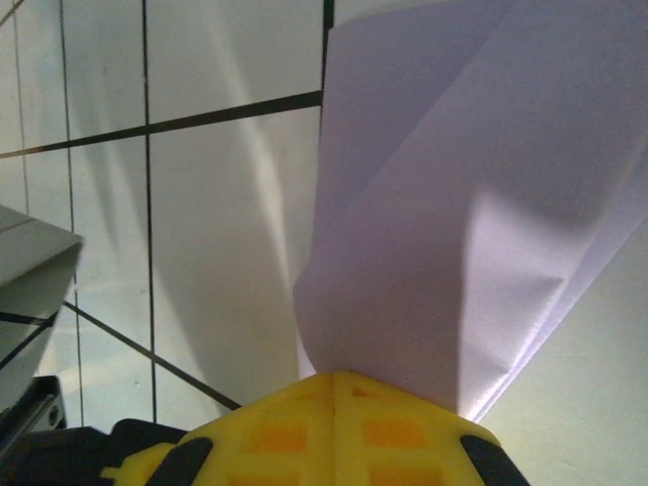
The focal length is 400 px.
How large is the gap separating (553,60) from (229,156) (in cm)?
9.5

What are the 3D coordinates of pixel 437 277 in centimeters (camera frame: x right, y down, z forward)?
(2.2, 0.6, 7.6)

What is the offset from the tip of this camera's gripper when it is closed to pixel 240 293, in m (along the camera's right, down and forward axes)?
(-0.030, -0.019, 0.040)

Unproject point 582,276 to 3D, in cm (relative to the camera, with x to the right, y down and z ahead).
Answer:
(4.4, 0.5, 6.7)

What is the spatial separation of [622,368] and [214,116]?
129 millimetres

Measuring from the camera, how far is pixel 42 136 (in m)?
0.27

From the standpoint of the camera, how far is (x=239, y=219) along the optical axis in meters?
0.13

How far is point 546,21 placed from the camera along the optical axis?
68 millimetres

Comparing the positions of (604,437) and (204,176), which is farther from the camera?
(204,176)

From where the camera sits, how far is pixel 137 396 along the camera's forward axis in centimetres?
19.5

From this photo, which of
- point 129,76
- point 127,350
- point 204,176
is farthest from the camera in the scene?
point 127,350

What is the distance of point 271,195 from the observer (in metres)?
0.12

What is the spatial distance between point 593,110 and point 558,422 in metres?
0.06

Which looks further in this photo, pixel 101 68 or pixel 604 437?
pixel 101 68

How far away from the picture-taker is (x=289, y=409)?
7.3cm

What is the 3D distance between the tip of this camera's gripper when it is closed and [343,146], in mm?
60

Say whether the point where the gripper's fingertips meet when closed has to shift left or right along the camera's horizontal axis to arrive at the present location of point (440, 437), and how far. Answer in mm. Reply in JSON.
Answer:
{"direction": "right", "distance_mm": 16}

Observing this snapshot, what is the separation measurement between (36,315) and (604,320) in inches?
4.56

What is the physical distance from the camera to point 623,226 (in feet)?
0.21

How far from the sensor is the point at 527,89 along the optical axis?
0.220 ft

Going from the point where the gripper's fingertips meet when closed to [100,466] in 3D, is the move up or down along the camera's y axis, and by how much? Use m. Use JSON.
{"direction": "down", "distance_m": 0.020}

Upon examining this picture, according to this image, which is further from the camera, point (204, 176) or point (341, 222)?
point (204, 176)

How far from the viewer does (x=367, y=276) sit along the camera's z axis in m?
0.09

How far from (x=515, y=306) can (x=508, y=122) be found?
0.106 feet

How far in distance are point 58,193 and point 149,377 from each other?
145 mm

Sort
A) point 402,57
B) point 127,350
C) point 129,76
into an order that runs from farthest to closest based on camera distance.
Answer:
point 127,350, point 129,76, point 402,57

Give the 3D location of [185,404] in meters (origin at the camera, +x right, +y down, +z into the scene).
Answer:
(-0.057, 0.065, 0.164)
